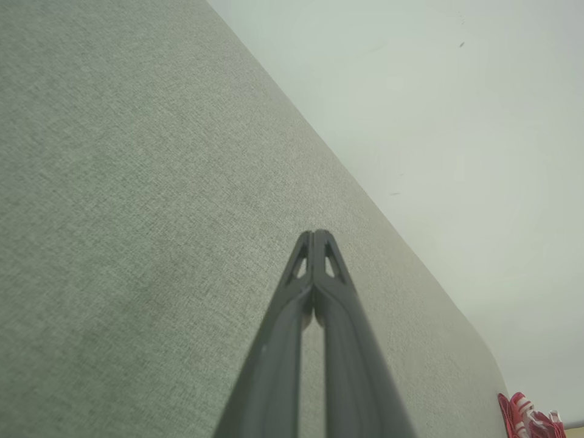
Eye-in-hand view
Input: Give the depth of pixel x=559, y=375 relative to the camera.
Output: The depth is 83.2cm.
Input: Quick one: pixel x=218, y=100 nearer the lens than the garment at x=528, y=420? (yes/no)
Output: yes
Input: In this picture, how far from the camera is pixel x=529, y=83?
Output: It's roughly 48.4cm from the lens.
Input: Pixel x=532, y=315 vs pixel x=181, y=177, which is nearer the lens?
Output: That's pixel x=181, y=177.
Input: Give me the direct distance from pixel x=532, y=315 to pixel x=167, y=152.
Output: It's about 96.8cm.
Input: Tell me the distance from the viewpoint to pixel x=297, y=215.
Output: About 29.8cm from the camera.
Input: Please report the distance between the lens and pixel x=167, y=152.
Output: It's 21.2cm away.
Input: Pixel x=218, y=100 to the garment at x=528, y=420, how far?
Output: Around 64.1cm.
